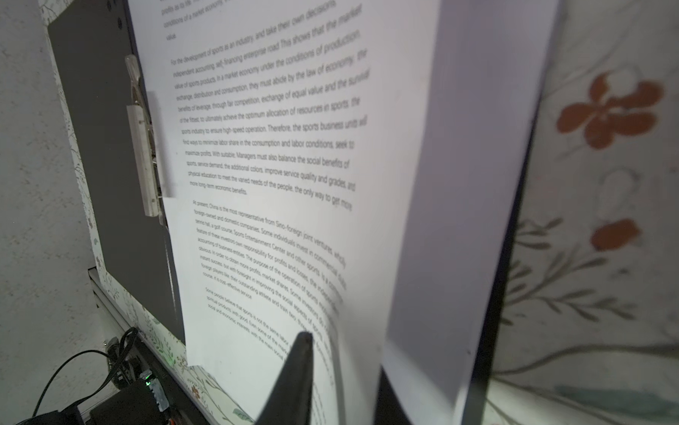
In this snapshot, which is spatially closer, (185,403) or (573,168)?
(573,168)

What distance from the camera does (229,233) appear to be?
0.154 meters

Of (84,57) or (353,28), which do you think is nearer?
(353,28)

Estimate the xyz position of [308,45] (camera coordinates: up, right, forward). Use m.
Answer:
(0.059, -0.012, 0.092)

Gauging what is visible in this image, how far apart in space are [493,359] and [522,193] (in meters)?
0.055

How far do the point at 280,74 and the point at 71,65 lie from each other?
0.342 metres

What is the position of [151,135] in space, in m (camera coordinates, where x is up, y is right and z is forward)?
(0.051, -0.132, 0.172)

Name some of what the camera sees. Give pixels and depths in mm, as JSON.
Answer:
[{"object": "metal spine clip", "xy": [144, 157], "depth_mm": 163}]

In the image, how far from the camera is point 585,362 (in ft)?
0.251

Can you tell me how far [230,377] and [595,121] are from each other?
0.250 m

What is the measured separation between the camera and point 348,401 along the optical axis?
13.4cm

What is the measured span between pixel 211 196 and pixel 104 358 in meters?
0.633

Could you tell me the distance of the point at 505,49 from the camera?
0.067 m

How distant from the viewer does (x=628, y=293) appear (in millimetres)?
68

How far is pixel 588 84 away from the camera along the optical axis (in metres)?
0.063

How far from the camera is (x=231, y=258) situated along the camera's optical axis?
0.159 meters

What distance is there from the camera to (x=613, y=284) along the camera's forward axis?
0.069 m

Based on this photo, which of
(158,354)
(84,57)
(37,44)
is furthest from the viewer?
(37,44)
